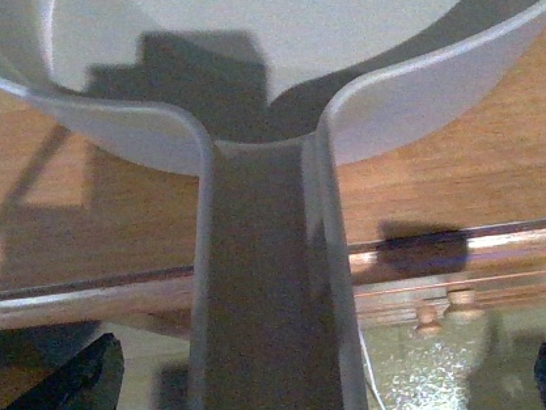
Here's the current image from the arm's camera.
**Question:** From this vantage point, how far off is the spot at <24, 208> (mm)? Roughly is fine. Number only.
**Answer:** 201

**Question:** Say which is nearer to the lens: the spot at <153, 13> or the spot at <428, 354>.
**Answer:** spot at <153, 13>

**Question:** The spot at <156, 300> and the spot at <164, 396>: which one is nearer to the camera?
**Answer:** spot at <156, 300>

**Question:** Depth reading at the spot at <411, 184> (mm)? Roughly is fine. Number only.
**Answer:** 183

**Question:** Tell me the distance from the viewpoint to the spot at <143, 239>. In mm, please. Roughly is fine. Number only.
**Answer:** 190

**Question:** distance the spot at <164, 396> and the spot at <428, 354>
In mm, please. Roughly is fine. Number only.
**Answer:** 342

